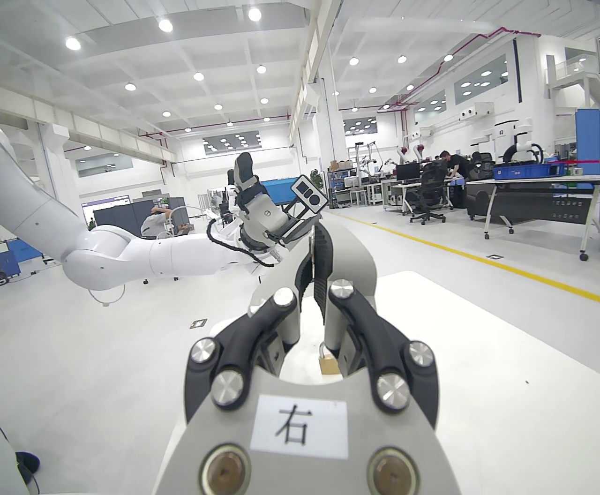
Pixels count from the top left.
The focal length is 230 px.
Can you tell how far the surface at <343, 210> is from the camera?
6.79m

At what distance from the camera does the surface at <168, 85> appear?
4.73m

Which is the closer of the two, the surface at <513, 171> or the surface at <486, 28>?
The surface at <513, 171>

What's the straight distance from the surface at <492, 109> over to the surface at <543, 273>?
5.52m

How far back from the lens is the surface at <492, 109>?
5.29m

